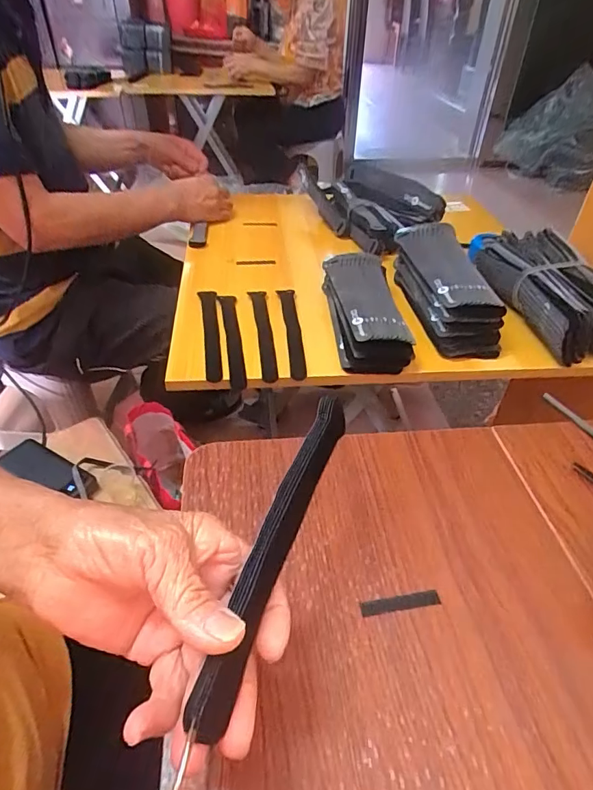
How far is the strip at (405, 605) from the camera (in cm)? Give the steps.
Endpoints: (360, 610), (439, 596)
Physical size: about 5.4 cm
Size in pixels = sqrt((439 - 360)^2 + (610 - 596)^2) = 80 px
Focal length: about 470 px
Distance = focal length * physical size / size in pixels = 470 * 5.4 / 80 = 31.7 cm
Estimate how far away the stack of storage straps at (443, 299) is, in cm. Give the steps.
Endpoints: (408, 227), (491, 359)
Physical size: about 20.9 cm
Size in pixels = sqrt((491 - 408)^2 + (359 - 227)^2) = 156 px
Distance = focal length * physical size / size in pixels = 470 * 20.9 / 156 = 63.0 cm
